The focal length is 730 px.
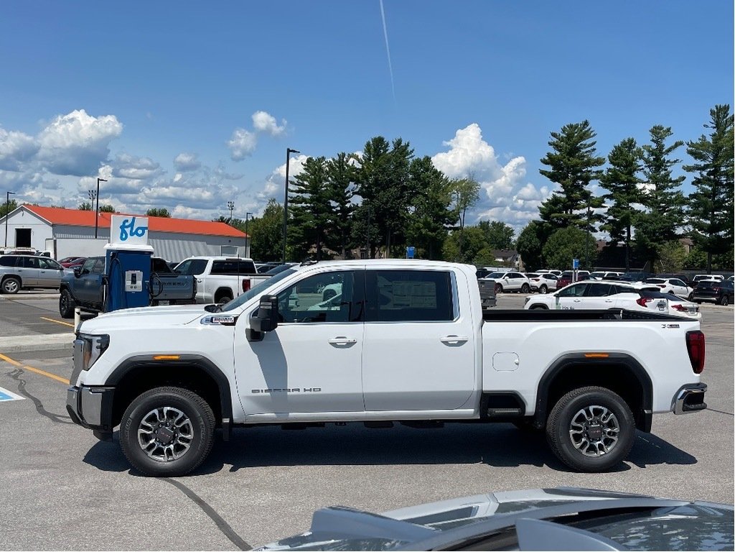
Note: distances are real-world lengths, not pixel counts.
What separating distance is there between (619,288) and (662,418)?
60.9 feet

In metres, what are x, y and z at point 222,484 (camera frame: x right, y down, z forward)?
(-1.21, 1.74, 6.07)

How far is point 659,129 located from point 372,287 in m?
73.2

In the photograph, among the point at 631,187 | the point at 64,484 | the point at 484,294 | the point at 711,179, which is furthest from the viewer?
the point at 631,187

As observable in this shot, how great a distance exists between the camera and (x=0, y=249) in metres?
60.6

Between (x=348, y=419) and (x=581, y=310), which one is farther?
(x=581, y=310)

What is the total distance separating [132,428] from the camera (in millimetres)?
6219

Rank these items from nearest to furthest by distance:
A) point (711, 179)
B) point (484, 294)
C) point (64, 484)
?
1. point (64, 484)
2. point (484, 294)
3. point (711, 179)

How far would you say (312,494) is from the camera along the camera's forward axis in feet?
19.1

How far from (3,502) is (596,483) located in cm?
476

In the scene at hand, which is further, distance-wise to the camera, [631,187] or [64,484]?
[631,187]

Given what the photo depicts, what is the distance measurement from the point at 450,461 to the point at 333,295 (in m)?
1.96

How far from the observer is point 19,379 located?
11094 millimetres

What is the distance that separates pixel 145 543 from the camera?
470 cm

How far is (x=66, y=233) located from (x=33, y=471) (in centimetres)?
7912

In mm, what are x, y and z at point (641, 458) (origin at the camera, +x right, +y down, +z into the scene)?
(2685, 1791, 7129)

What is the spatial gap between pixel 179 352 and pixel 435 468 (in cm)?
253

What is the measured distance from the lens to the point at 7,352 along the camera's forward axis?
14172mm

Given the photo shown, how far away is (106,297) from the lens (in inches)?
570

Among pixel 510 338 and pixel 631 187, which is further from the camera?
pixel 631 187

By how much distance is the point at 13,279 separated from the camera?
3216 cm

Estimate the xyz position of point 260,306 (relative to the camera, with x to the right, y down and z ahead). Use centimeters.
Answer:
(-91, 26, 618)

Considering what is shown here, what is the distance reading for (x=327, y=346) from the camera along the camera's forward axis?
251 inches
